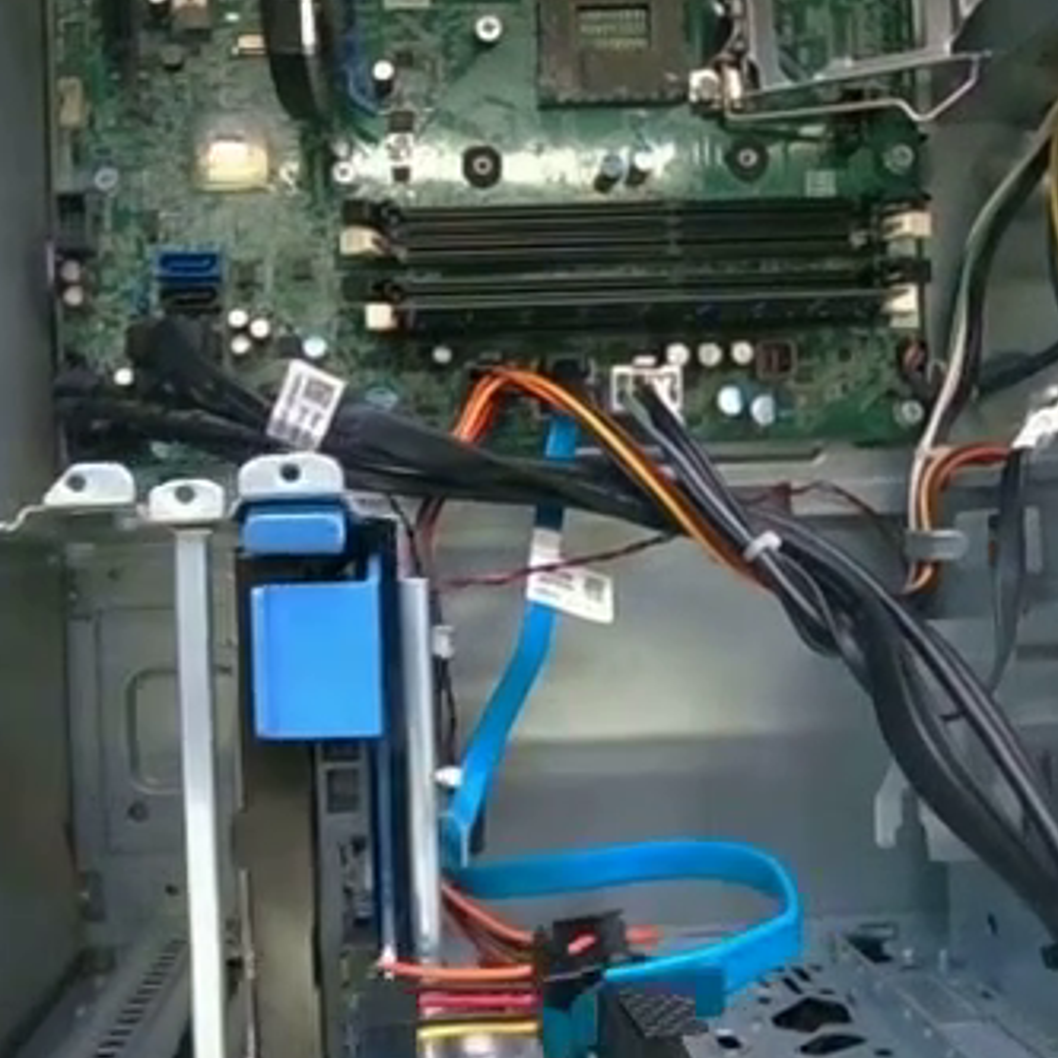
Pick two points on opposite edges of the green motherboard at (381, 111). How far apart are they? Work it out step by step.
True size: about 23.6 cm
Edges: (55, 111), (897, 111)
Size in the image = 897 - 55 = 842 px
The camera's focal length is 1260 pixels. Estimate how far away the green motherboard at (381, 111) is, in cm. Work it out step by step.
Depth = focal length * true size / size in the image = 1260 * 23.6 / 842 = 35.3 cm
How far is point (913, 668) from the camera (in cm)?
27.2
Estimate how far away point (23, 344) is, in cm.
31.1
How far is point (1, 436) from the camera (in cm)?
28.6
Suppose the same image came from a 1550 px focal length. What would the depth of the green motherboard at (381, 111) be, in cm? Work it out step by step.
Depth = focal length * true size / size in the image = 1550 * 23.6 / 842 = 43.4 cm
